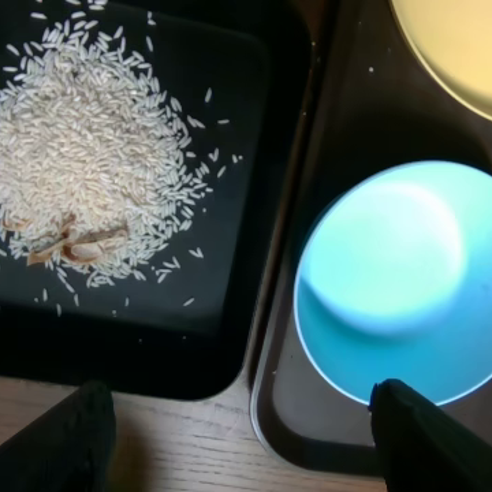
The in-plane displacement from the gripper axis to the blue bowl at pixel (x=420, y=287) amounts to 10.3 cm to the right and 6.0 cm down.
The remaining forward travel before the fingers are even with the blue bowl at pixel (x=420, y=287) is 14.6 cm.
